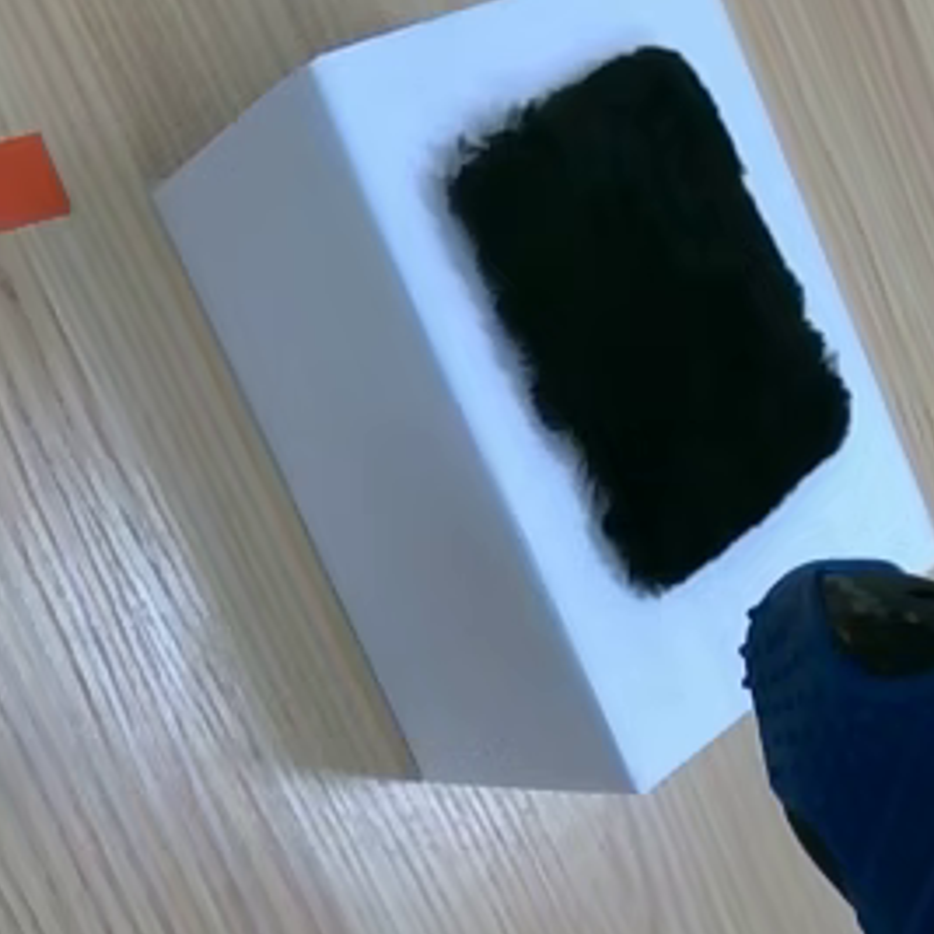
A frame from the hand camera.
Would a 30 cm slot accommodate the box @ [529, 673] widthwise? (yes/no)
yes
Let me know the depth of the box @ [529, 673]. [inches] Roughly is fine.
around 11 in
